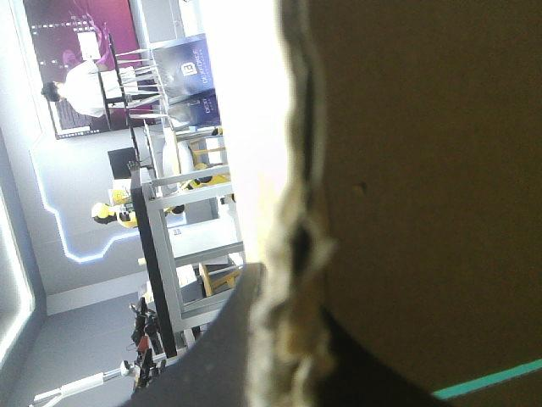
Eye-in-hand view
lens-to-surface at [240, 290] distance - 98 mm.
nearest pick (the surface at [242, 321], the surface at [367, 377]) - The surface at [367, 377].
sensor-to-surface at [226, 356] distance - 73 mm.
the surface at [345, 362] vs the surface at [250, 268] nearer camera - The surface at [345, 362].
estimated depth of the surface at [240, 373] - 67 mm.
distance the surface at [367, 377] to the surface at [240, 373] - 20 mm.
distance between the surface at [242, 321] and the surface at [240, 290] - 14 mm.
